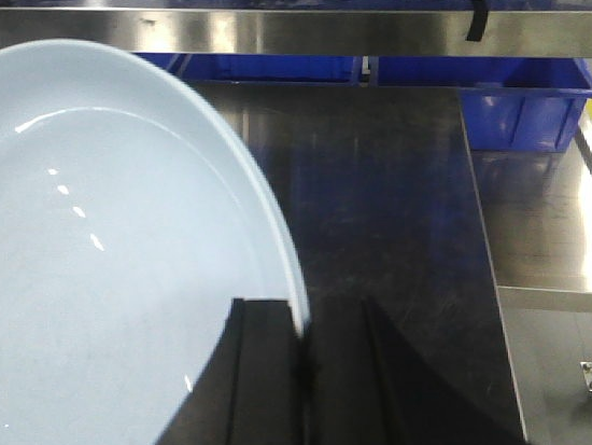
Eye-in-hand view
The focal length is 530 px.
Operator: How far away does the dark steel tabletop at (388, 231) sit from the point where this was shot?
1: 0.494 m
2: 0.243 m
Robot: 1: 0.494 m
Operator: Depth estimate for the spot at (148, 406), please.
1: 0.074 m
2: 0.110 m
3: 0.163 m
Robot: 3: 0.163 m
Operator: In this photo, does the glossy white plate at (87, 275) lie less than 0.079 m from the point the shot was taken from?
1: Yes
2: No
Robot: 2: No
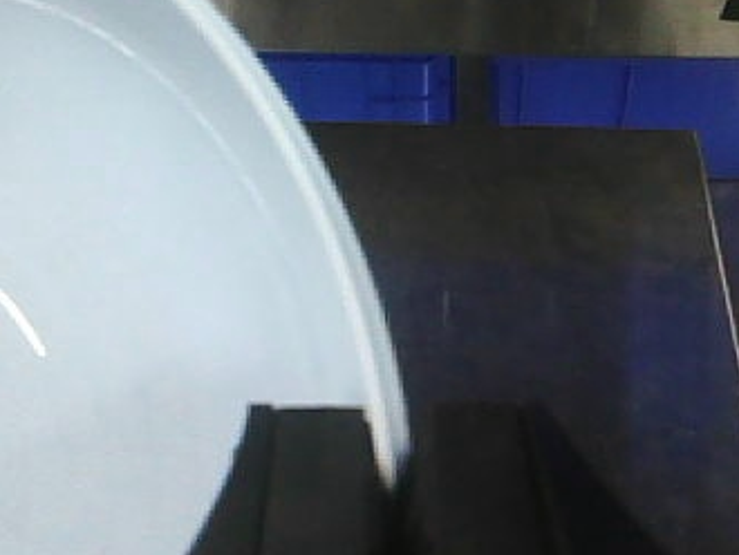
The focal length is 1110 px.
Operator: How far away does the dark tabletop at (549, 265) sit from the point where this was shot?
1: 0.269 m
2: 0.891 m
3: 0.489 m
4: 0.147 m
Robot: 3: 0.489 m
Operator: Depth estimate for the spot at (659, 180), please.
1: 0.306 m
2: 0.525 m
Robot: 2: 0.525 m
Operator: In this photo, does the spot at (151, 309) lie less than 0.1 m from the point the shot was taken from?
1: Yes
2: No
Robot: 2: No
